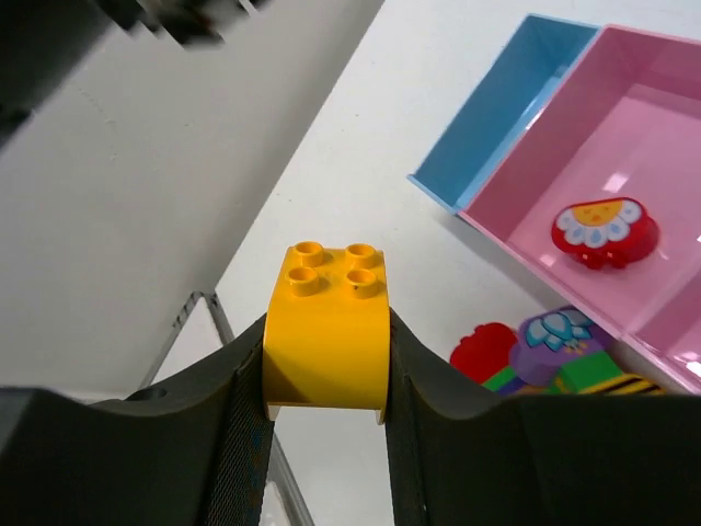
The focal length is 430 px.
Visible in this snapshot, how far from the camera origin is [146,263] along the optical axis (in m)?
0.755

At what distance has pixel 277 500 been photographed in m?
0.500

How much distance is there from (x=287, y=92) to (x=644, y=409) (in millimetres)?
752

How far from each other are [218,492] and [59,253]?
29.59 inches

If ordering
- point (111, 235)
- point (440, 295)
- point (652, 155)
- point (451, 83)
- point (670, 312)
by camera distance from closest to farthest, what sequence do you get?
1. point (670, 312)
2. point (652, 155)
3. point (440, 295)
4. point (451, 83)
5. point (111, 235)

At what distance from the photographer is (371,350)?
10.9cm

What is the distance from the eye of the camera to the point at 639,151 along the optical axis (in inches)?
12.79

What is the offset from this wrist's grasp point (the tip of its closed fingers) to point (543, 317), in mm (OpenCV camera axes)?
(141, 17, 148)

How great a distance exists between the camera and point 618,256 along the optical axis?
0.973 ft

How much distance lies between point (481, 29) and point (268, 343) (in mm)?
510

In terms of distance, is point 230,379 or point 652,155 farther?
point 652,155

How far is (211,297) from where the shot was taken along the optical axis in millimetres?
798

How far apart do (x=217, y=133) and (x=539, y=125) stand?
1.733 ft

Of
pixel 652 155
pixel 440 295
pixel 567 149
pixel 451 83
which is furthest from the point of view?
pixel 451 83

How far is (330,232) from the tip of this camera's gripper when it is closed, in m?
0.440

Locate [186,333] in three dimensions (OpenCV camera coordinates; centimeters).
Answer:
(-30.8, 12.0, 80.2)

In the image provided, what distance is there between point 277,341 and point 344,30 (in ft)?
2.352

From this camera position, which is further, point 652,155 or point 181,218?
point 181,218

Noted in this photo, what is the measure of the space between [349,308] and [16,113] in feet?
0.389

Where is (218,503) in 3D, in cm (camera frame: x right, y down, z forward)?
(-2.3, 4.1, 7.5)

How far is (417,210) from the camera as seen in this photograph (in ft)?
1.574

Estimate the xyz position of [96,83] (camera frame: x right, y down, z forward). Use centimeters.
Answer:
(-35.0, -25.6, 58.5)

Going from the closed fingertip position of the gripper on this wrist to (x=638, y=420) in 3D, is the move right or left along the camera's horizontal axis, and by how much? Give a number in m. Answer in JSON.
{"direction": "right", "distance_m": 0.029}

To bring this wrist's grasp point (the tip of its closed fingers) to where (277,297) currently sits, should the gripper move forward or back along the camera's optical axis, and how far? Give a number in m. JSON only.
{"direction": "back", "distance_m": 0.030}

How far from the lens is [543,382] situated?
291 mm

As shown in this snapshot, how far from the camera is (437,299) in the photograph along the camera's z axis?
425 mm

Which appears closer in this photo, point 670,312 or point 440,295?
point 670,312
